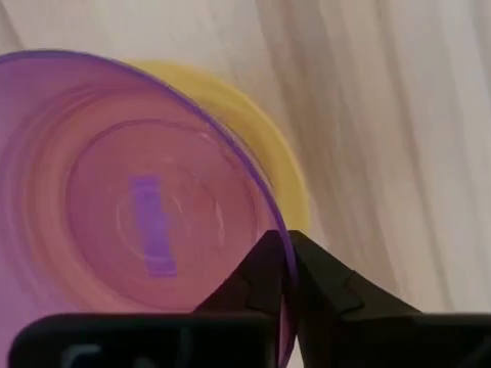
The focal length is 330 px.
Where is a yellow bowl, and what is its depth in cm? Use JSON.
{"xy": [274, 143], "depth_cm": 15.9}
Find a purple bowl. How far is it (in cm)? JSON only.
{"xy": [136, 204], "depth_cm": 14.2}
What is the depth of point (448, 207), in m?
0.161
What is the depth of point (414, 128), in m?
0.153
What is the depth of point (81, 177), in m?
0.138
